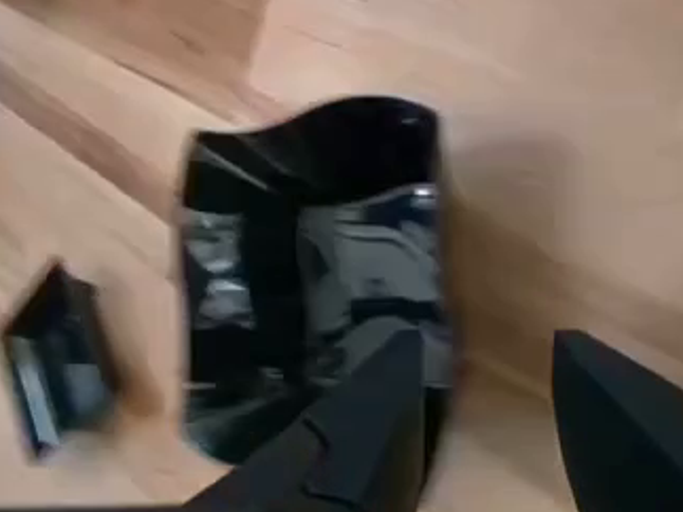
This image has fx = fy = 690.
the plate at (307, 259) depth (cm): 18.6
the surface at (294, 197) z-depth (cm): 18.1
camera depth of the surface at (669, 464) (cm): 6.2
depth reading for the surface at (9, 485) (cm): 33.6
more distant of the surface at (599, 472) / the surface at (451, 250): surface at (451, 250)
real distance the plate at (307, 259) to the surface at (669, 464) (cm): 13.2
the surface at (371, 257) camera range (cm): 17.1
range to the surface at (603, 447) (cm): 7.9
